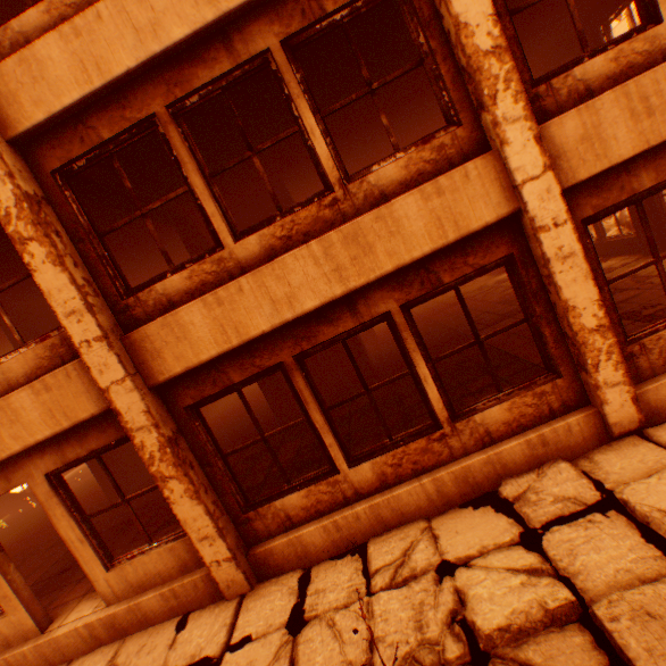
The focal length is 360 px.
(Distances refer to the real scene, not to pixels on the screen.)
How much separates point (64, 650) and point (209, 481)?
322 cm

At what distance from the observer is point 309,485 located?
14.8 ft

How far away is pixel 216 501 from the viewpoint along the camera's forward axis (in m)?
4.50

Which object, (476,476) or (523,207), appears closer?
(523,207)

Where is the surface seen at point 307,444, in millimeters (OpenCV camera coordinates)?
(-500, 2230, 7145)

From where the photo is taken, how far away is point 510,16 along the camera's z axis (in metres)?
3.82

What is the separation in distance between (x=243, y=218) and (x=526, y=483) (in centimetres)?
830

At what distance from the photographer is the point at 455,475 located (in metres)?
4.27

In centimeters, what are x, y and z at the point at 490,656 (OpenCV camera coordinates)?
(115, 237, 256)

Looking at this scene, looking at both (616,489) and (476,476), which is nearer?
(616,489)

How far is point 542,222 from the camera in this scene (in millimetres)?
3787

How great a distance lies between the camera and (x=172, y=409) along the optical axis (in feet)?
14.6

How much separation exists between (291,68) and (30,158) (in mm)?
3037

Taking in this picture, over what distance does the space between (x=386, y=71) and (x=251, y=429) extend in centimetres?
897

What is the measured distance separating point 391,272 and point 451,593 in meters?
3.13

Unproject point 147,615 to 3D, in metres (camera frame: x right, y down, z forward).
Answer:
(-2.45, 3.74, 4.71)

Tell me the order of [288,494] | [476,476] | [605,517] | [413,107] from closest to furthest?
1. [605,517]
2. [476,476]
3. [288,494]
4. [413,107]

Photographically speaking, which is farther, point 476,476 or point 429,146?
point 476,476

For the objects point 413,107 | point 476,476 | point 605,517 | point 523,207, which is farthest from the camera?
point 413,107

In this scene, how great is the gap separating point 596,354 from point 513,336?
376 cm

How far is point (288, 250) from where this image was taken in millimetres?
4142

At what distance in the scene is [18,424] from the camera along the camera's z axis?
4.43 m

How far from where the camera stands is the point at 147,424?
417 centimetres
